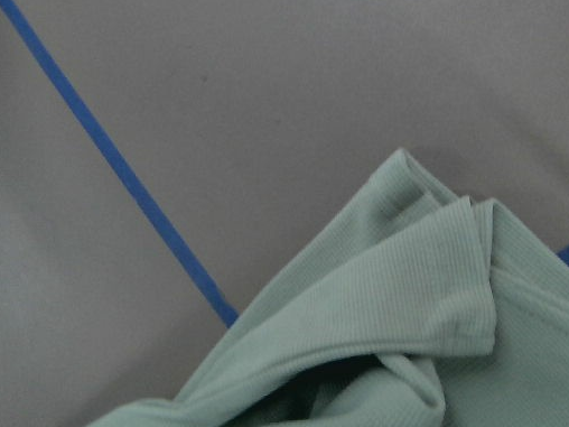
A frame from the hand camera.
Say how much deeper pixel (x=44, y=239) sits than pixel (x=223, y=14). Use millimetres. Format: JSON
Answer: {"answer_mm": 45}
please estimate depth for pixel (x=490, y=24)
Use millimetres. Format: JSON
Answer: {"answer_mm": 237}
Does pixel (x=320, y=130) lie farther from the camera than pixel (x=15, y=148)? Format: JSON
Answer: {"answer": false}
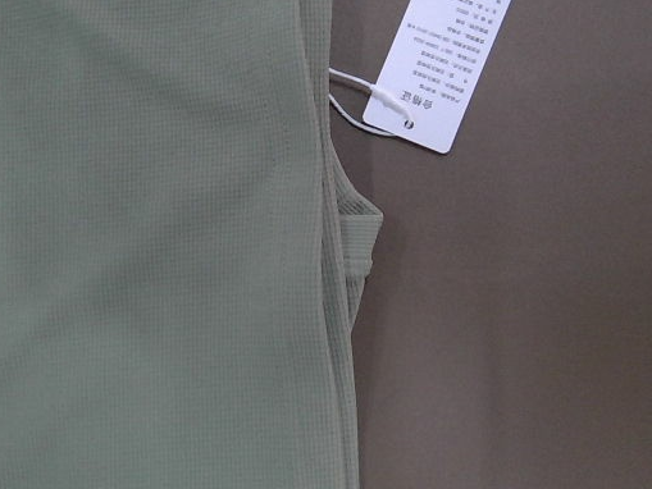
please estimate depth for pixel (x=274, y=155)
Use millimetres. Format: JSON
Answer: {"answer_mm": 254}
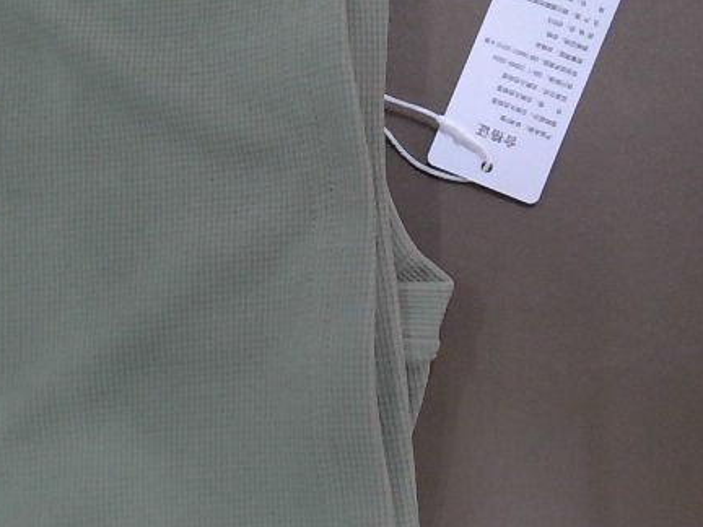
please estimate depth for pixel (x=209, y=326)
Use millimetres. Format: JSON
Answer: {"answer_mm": 255}
